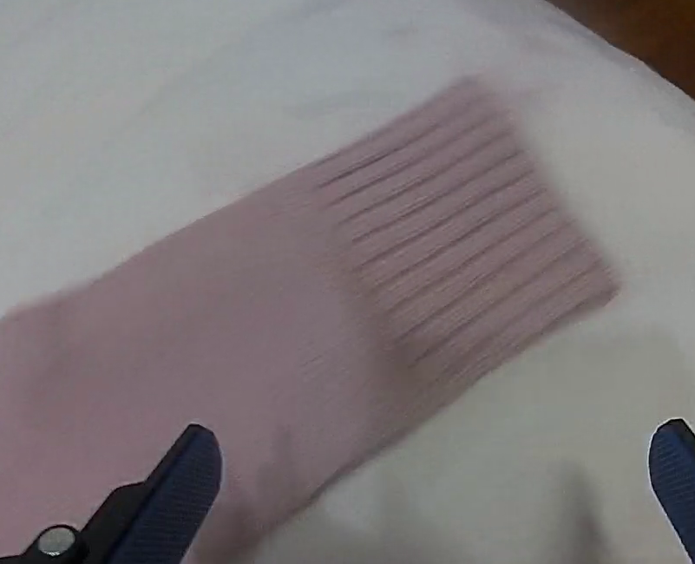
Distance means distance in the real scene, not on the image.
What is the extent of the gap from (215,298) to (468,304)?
0.08 meters

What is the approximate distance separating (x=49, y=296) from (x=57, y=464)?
66 mm

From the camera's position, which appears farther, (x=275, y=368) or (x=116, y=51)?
(x=116, y=51)

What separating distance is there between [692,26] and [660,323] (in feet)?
3.00

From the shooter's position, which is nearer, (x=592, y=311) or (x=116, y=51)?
(x=592, y=311)

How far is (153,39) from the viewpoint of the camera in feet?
0.77

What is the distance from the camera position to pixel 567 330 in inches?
5.63

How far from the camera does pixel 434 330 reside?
153 millimetres

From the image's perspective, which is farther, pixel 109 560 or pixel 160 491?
pixel 160 491

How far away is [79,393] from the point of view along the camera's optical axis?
174 millimetres

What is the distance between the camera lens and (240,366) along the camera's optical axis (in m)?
0.16

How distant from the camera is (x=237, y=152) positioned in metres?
0.19

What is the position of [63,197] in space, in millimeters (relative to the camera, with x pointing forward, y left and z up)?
(211, 128, 36)

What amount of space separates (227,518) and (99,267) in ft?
0.34

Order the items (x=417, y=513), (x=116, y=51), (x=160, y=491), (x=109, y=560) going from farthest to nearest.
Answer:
1. (x=116, y=51)
2. (x=417, y=513)
3. (x=160, y=491)
4. (x=109, y=560)

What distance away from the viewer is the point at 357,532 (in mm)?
140

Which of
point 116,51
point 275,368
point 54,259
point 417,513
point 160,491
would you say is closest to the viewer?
point 160,491

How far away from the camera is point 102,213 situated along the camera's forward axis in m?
0.20

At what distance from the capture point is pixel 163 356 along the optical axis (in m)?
0.17

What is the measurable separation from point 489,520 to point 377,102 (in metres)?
0.14

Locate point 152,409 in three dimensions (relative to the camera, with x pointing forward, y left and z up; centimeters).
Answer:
(16.6, 6.6, -4.2)

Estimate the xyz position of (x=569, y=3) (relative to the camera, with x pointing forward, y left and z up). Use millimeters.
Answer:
(783, -374, 495)

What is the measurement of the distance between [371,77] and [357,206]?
54mm
